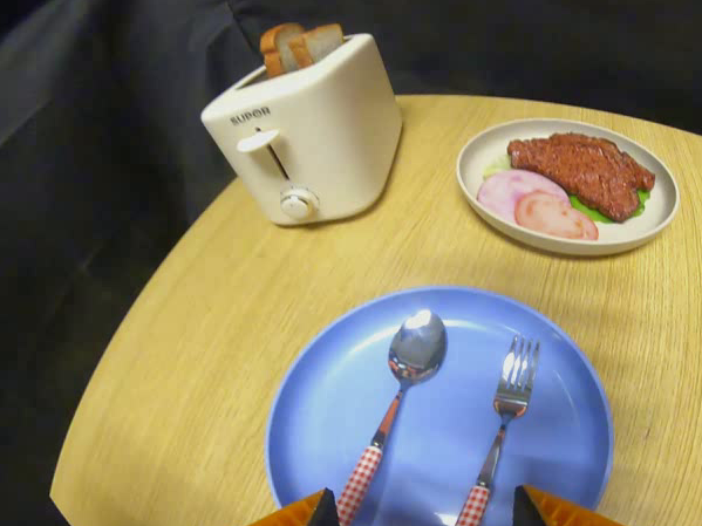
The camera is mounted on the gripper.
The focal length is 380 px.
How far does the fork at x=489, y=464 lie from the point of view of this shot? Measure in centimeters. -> roughly 17.1 centimeters
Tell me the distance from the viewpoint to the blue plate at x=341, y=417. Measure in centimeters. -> roughly 22.6 centimeters
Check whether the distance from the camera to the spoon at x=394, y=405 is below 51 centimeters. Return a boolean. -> true
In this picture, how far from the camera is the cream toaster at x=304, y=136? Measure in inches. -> roughly 11.7 inches
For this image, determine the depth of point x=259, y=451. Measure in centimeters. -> roughly 23.8 centimeters
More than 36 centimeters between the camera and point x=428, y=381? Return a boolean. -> false
